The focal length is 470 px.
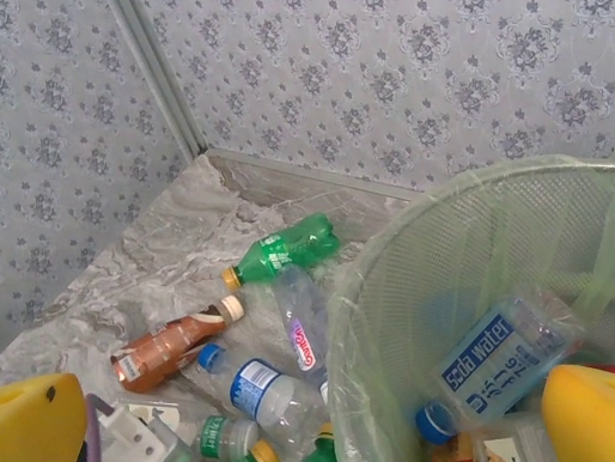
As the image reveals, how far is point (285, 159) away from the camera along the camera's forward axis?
2.778 feet

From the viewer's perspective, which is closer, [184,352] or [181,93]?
[184,352]

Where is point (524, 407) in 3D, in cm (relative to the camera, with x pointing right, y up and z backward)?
(17.3, -14.0, -37.2)

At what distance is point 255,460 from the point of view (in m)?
0.452

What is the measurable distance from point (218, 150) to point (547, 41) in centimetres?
61.1

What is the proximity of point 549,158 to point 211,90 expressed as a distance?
646 mm

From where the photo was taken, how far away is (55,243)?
2.493ft

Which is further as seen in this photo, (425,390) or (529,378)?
(425,390)

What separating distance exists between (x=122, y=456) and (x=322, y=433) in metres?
0.194

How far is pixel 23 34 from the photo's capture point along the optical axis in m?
0.638

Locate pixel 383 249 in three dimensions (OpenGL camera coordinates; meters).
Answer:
(0.045, -0.011, -0.280)

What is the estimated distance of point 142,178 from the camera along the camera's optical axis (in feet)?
2.870

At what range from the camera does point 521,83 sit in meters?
0.524

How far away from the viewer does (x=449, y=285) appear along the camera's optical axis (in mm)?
345

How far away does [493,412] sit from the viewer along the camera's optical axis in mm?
350

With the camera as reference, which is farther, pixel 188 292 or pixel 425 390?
pixel 188 292

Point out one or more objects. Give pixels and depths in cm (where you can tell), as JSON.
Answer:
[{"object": "blue label", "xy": [260, 389], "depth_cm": 48.0}, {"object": "clear soda-water bottle", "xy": [499, 359]}, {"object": "pink label", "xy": [299, 334], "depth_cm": 52.2}]

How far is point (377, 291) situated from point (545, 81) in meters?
0.375
